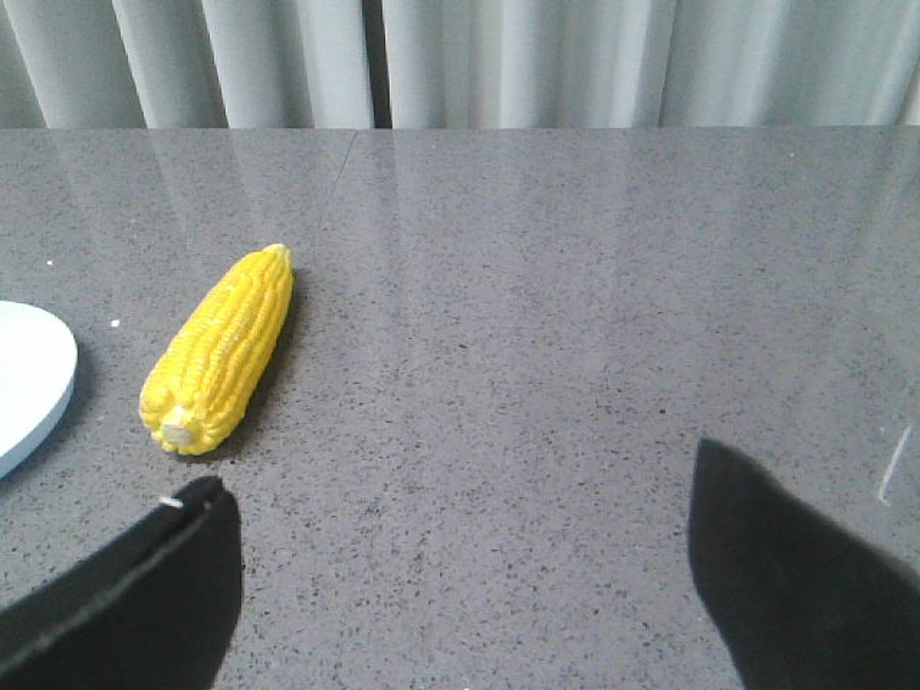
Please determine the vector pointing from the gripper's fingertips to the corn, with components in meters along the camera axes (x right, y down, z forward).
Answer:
(-0.130, -0.003, 0.236)
